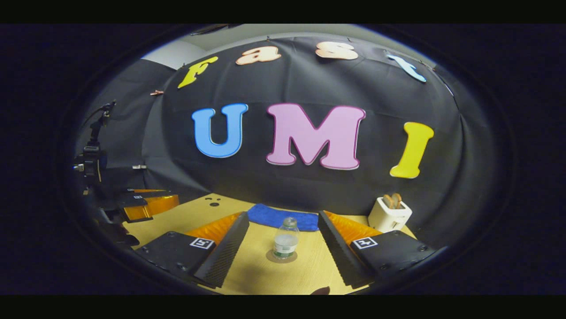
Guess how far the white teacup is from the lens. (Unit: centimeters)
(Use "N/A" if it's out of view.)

N/A

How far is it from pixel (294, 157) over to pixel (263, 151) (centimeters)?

15

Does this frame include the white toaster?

yes

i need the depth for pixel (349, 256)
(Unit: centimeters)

7

